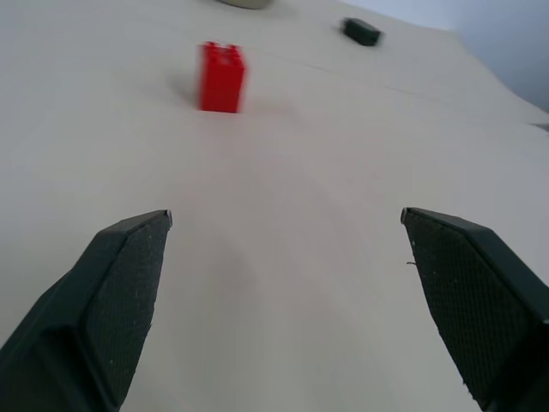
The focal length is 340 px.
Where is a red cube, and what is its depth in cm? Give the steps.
Position in the image: (221, 77)
Endpoints: (221, 111), (224, 44)
Apparent size = √((224 - 221)² + (111 - 44)²) = 67 px
Physical size ≈ 4.7 cm
Depth = focal length · physical size / apparent size = 340 · 4.7 / 67 = 23.9 cm
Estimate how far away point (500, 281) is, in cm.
6.2
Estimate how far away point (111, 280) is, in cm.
6.5
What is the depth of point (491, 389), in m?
0.065
